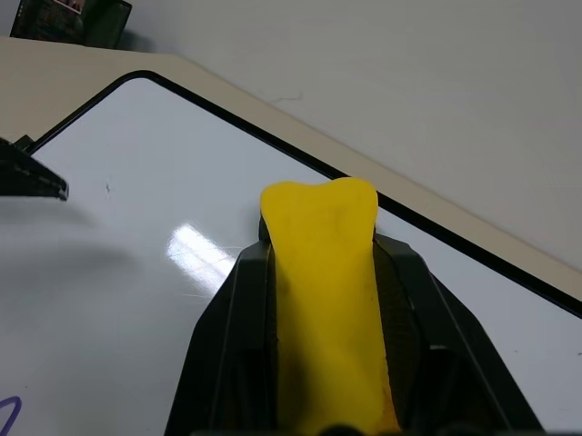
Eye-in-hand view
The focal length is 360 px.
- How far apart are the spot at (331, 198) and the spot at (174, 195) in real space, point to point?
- The distance from the spot at (331, 198) to the spot at (174, 195) is 5.9 cm.
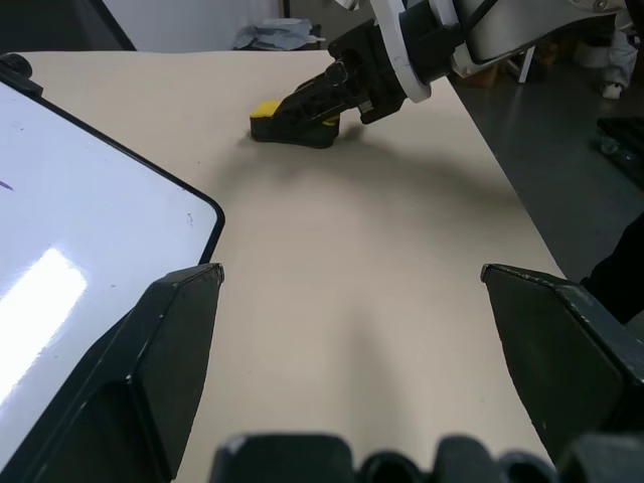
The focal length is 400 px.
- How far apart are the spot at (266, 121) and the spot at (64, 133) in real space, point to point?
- The distance from the spot at (266, 121) to the spot at (64, 133) is 15.4 cm.
